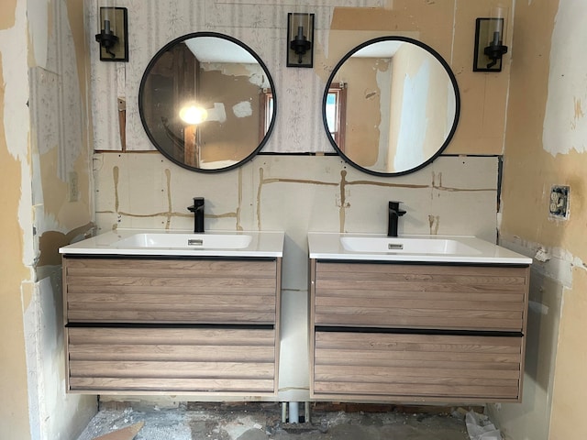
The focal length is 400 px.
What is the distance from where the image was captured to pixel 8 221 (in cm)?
156

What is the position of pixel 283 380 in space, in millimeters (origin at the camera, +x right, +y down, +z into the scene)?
(-51, 857, 2123)

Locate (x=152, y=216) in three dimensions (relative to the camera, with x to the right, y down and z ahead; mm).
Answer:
(-729, -17, 2066)

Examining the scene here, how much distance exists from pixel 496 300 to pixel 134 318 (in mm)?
1388

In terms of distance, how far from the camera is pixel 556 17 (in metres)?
1.60

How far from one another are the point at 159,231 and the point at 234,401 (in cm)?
98

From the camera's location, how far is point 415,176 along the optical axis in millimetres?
2043

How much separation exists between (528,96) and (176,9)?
1.72 meters

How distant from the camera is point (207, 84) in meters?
1.98

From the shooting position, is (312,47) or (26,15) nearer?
(26,15)

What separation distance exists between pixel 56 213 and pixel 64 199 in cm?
9

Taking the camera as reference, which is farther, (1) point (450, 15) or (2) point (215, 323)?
(1) point (450, 15)

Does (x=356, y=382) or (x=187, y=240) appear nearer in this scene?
(x=356, y=382)

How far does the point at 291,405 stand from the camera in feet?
6.72

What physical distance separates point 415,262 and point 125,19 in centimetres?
178

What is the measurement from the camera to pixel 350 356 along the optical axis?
154cm

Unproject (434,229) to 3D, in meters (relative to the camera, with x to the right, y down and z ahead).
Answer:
(0.73, 0.05, 2.06)

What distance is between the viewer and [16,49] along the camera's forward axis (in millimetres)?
1511

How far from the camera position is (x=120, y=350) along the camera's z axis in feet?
5.10

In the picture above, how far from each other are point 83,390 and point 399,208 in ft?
5.33

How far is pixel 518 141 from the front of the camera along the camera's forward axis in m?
1.88
